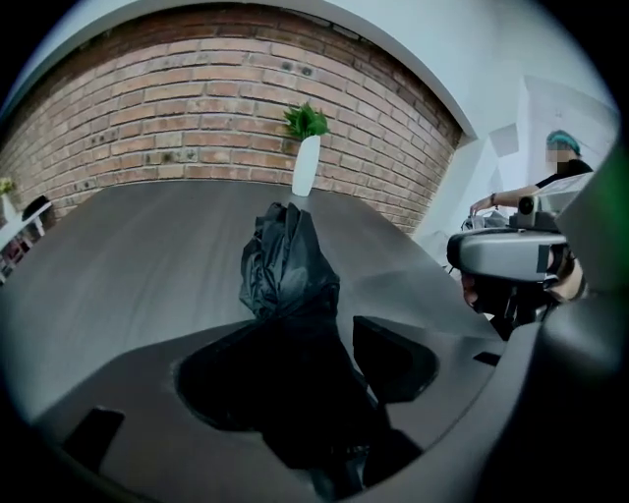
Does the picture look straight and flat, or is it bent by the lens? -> It is strongly bent by a wide fisheye-style lens, with dark corners around the view.
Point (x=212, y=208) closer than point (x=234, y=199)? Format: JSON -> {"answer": true}
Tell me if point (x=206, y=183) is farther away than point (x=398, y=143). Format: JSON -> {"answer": false}
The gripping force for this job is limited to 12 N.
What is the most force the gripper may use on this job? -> The gripper may use at most 12 N.
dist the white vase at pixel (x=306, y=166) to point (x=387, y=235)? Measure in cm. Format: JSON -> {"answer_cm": 34.3}
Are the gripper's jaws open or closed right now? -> The jaws are open, with a gap between them where a crumpled dark item can be seen.
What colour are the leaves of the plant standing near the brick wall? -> The leaves are green.
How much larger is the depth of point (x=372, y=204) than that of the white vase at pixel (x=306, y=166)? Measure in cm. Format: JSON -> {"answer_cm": 33.3}
